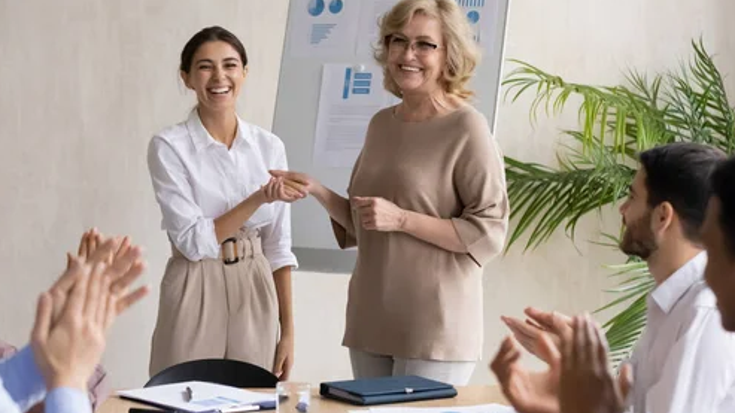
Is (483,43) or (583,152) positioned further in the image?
(583,152)

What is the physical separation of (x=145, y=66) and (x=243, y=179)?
70.9 inches

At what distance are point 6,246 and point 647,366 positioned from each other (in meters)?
3.74

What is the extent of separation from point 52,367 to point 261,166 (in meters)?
2.31

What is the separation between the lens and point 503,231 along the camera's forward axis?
3527 mm

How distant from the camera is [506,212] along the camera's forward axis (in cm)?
357

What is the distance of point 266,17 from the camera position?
18.5 ft

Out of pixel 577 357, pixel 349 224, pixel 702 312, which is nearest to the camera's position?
pixel 577 357

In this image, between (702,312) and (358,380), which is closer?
(702,312)

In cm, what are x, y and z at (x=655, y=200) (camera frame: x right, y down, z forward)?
(68, -1, 277)

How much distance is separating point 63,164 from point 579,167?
2.47 meters

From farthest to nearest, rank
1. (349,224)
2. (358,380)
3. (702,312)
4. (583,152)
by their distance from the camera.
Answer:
(583,152) → (349,224) → (358,380) → (702,312)

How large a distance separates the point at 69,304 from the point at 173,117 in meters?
3.84

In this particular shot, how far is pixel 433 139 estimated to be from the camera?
11.6 ft

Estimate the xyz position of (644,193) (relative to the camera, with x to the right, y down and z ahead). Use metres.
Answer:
(0.66, -0.03, 2.80)

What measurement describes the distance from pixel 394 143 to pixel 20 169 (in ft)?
8.57

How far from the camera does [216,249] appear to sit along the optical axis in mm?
3824

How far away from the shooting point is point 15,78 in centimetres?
553

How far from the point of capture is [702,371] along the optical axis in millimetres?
2463

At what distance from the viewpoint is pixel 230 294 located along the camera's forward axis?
12.7ft

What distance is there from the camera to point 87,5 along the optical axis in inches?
219

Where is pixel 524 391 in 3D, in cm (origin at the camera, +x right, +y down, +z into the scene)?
(26, 31, 196)

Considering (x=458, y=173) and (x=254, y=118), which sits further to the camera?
(x=254, y=118)
